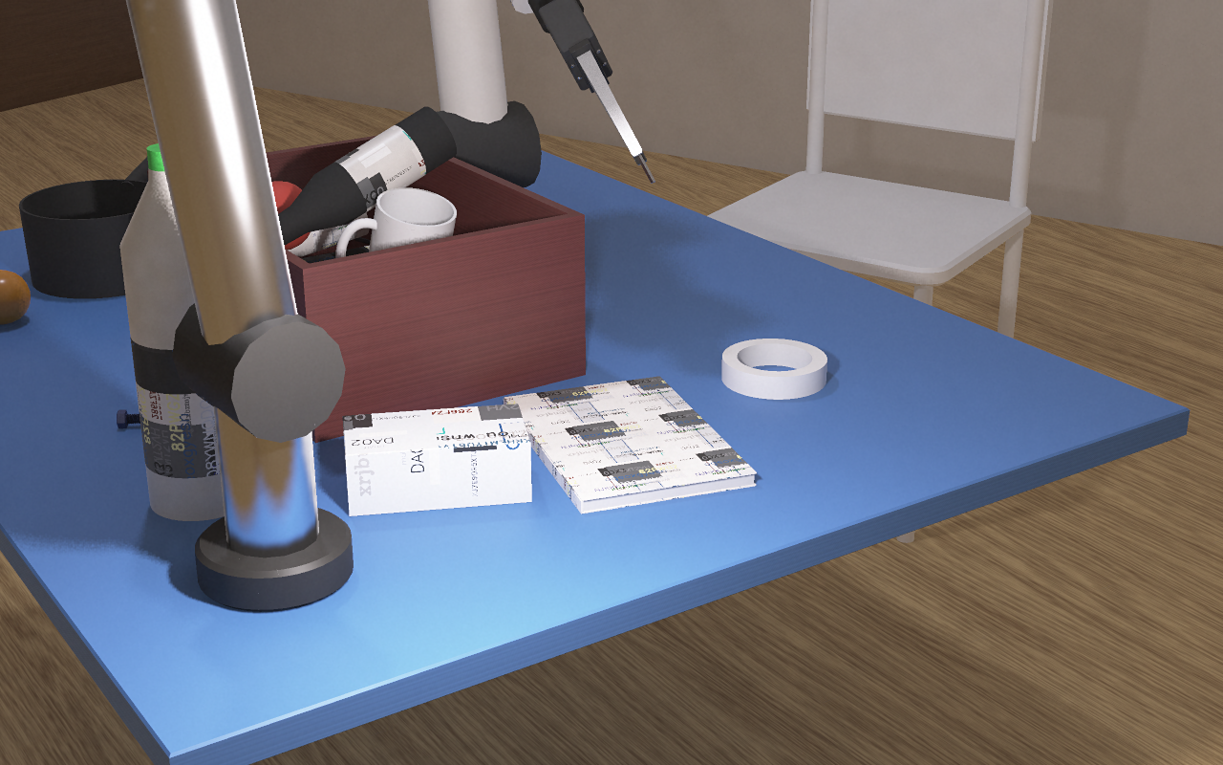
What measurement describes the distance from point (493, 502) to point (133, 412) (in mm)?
415

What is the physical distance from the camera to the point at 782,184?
294.4 centimetres

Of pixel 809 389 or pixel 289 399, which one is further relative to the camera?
pixel 809 389

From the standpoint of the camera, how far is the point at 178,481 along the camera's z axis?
141.0 cm

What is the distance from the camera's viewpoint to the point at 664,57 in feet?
15.823

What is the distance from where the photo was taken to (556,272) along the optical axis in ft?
5.458

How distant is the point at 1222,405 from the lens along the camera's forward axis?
320.3cm

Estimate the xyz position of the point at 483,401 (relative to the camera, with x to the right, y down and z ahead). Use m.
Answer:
(-0.126, 0.018, 1.662)

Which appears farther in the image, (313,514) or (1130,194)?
(1130,194)

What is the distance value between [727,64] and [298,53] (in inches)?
64.45

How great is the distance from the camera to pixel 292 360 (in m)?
1.227

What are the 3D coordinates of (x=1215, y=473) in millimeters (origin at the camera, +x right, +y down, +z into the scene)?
(1048, 158, 2927)

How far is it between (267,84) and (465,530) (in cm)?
458.6

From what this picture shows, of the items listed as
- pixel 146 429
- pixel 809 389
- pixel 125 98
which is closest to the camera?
pixel 146 429

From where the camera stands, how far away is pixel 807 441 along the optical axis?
1573 millimetres

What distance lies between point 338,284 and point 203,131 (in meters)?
0.391

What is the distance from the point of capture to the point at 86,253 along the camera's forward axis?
6.296ft
